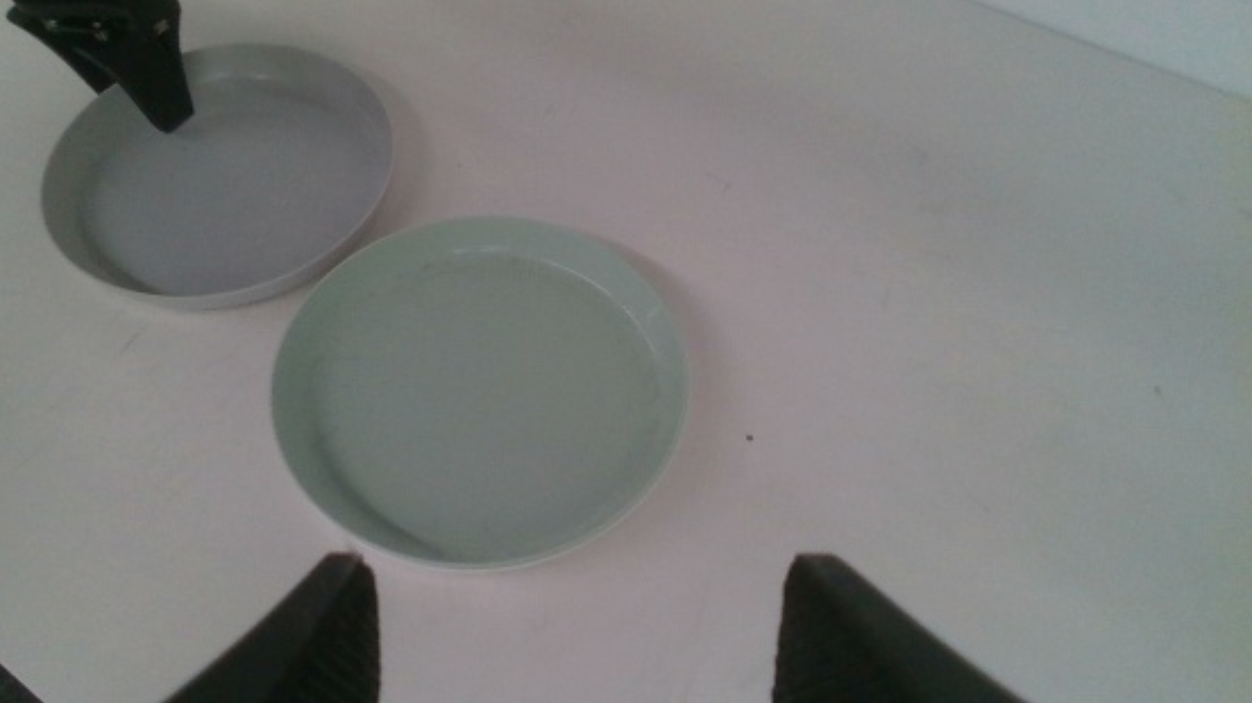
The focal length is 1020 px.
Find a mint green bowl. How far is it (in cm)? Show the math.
Position in the image: (484, 379)
Endpoints: (273, 393), (686, 393)
Apparent size = 686 - 273 = 413 px
Real size ≈ 18.2 cm
Depth = focal length × real size / apparent size = 1020 × 18.2 / 413 = 44.9 cm
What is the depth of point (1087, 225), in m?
0.502
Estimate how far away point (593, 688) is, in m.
0.394
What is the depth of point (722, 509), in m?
0.432
